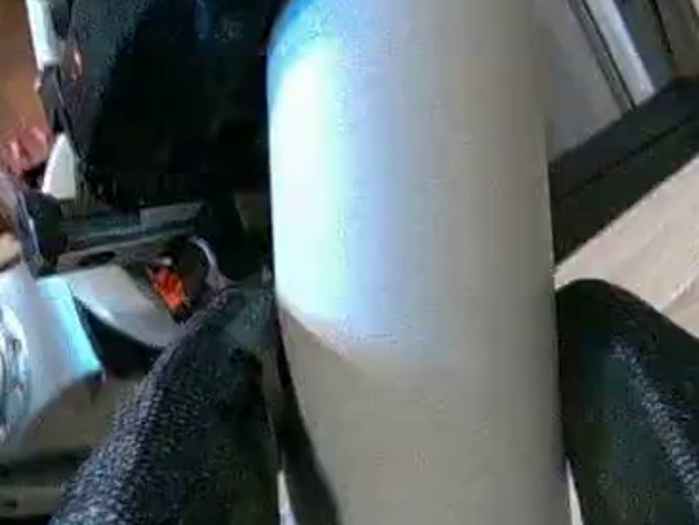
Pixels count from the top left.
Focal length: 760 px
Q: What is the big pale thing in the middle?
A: It is a smooth, whitish-grey cylinder, like a tube or post.
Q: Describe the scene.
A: A smooth, pale cylinder stands upright in the middle of the view, between two dark, textured gripper fingers. Behind it on the left is a blurry clutter of black and white items with a bit of orange. On the right are a dark strip and a light wood-like surface.
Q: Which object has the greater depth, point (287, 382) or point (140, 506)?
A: point (287, 382)
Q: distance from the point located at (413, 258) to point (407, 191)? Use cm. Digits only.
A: 0.8
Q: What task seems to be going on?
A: Gripping or handling a cylindrical object.
